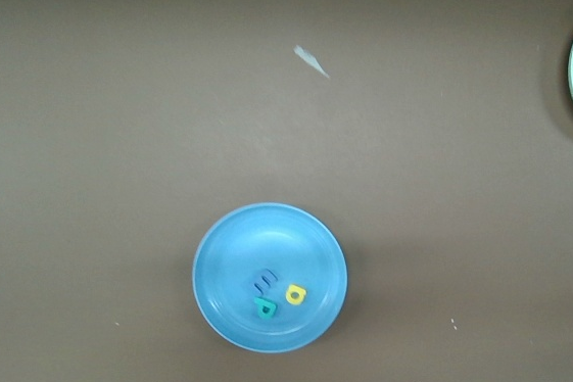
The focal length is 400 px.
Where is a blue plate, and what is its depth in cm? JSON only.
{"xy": [269, 264], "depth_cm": 52.6}
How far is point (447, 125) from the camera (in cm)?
51.7
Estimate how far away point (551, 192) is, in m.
0.538
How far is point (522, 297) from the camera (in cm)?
55.9
